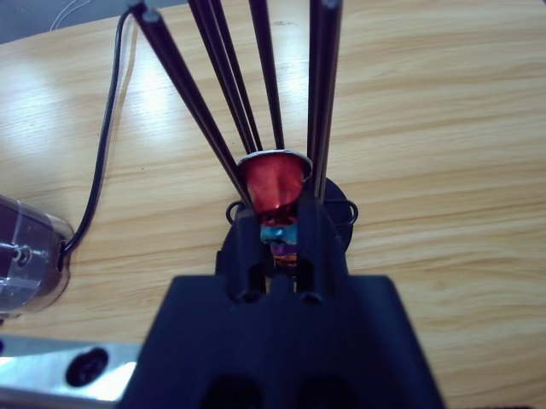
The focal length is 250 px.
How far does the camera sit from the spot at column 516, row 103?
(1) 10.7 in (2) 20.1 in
1
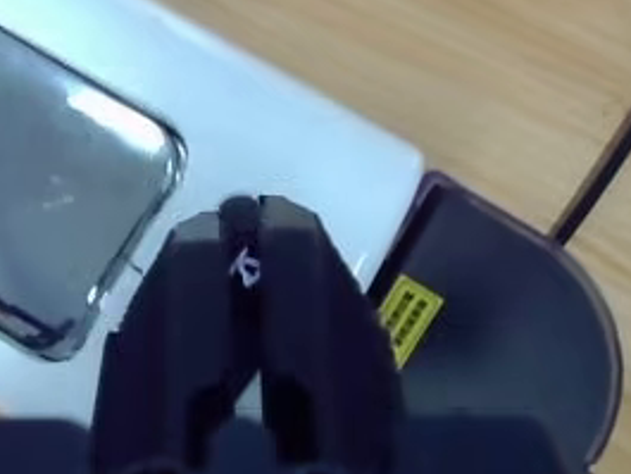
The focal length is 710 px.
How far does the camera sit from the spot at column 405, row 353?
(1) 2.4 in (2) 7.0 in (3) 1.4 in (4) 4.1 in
2
